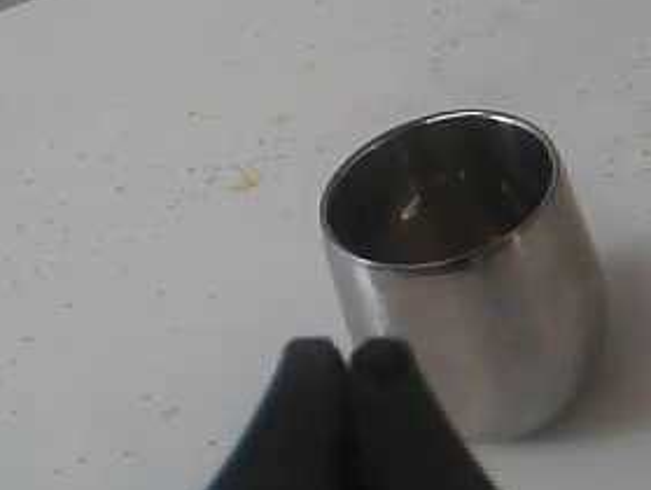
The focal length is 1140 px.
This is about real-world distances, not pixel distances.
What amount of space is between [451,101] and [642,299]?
0.147 metres

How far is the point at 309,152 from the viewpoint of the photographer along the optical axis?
18.87 inches

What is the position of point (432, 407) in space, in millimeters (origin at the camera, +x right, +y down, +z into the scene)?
(9, 14, 100)

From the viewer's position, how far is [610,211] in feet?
1.292

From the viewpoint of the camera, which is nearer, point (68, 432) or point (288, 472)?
point (288, 472)

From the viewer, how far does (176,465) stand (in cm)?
36.6

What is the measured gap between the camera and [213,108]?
536 millimetres

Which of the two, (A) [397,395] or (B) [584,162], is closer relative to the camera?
(A) [397,395]

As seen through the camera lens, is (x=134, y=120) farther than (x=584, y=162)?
Yes

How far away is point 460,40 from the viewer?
512 millimetres

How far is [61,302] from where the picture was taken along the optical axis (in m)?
0.451

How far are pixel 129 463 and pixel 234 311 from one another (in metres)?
0.067

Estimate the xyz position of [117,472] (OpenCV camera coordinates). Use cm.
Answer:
(-6.5, 7.1, 37.2)

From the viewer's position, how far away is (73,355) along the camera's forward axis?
42.3cm

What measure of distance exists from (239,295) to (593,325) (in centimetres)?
14.4

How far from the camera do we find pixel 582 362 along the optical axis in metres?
0.320

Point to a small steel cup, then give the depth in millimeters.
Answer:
(470,271), 289 millimeters

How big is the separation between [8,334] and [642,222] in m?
0.239
